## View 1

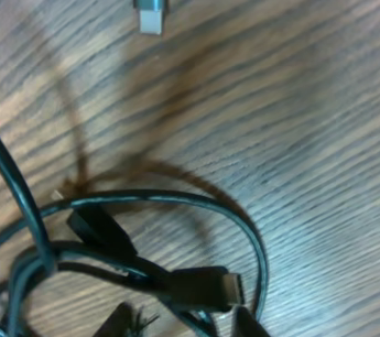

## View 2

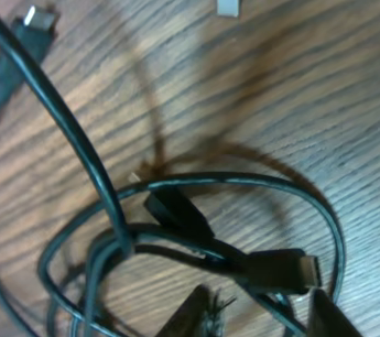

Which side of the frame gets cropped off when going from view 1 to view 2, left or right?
right

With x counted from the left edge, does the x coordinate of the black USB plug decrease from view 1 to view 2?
no

